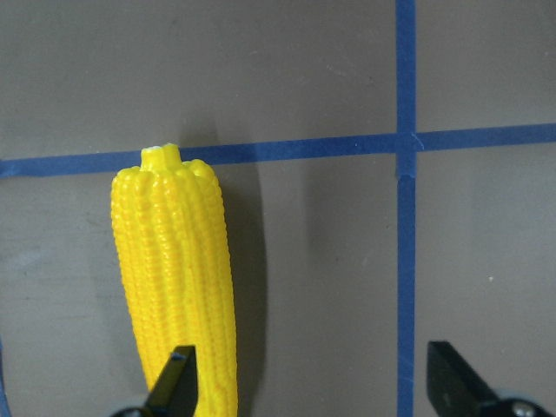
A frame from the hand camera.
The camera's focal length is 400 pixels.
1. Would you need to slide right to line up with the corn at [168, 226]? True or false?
false
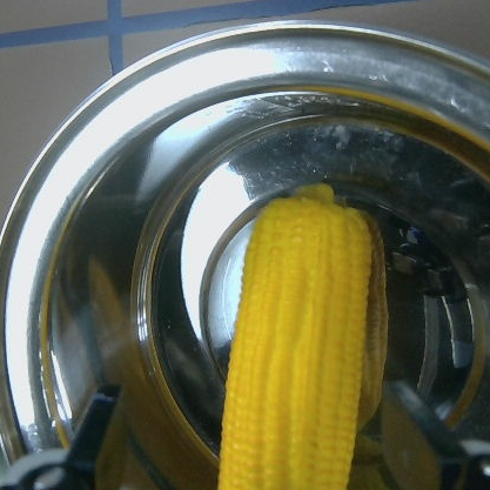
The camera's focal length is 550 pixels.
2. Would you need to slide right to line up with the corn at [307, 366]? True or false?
true
